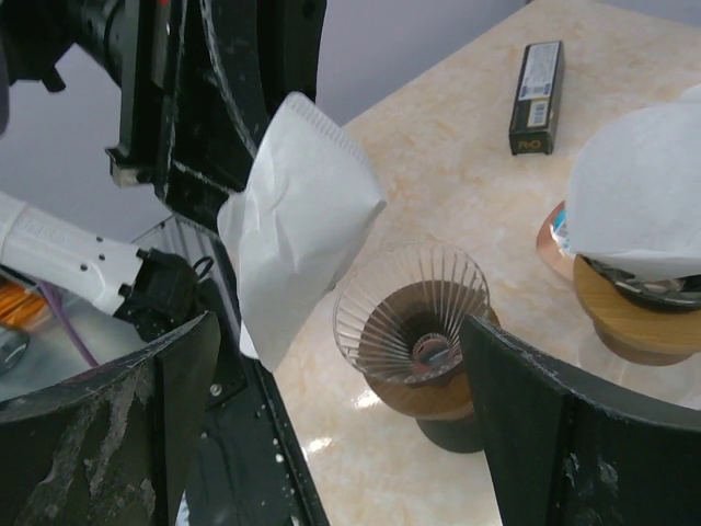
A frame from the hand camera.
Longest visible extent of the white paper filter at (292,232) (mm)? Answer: Approx. 71mm
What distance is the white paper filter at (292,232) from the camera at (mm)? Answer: Approx. 142mm
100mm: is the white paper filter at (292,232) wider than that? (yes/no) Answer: No
